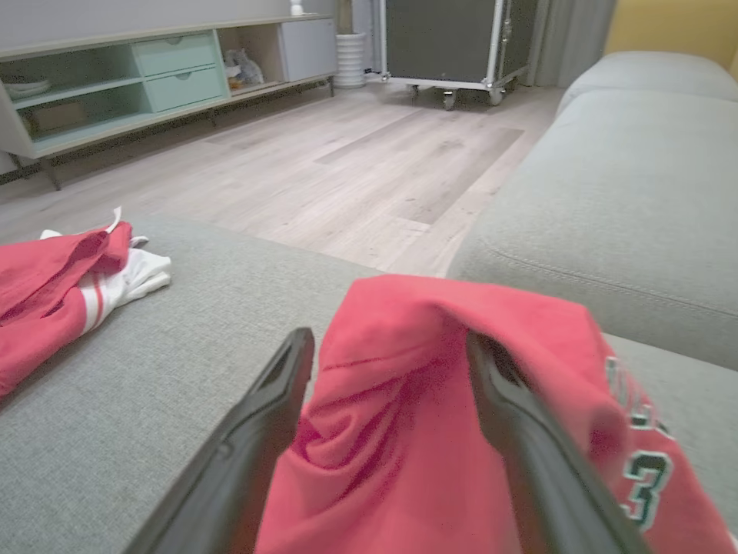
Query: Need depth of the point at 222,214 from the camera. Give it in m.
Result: 1.37 m
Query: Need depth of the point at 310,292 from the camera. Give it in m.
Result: 0.33 m
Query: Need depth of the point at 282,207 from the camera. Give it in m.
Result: 1.39 m
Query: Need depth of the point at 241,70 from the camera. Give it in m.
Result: 2.38 m
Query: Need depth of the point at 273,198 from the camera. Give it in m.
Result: 1.46 m
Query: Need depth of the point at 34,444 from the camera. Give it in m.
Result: 0.21 m
